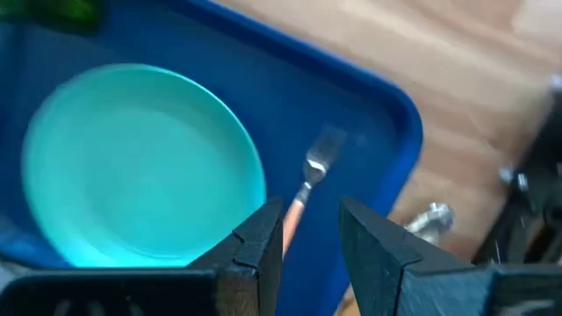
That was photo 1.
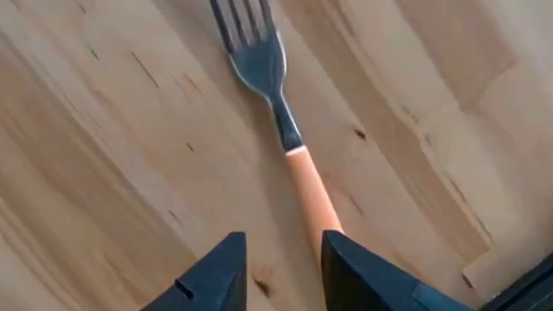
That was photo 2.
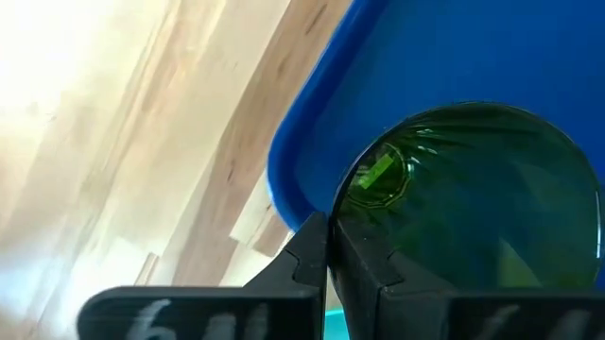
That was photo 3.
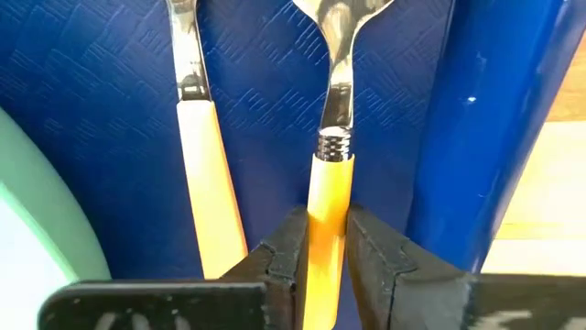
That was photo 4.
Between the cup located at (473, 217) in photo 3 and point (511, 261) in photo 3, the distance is 23 millimetres.
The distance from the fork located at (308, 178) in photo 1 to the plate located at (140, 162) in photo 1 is 194 millimetres.
